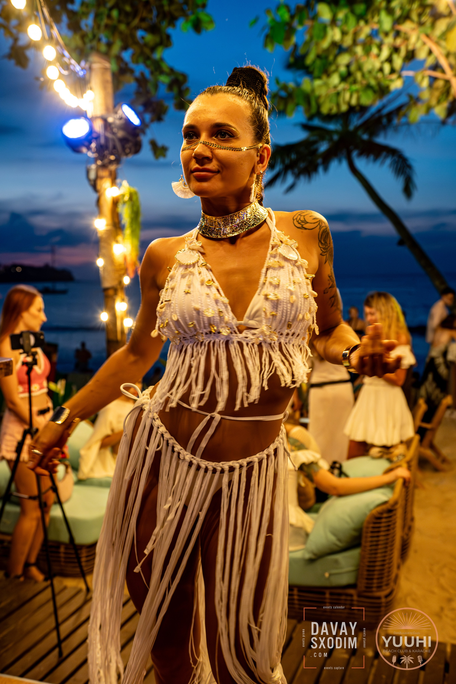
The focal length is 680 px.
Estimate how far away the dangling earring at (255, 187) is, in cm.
132.0
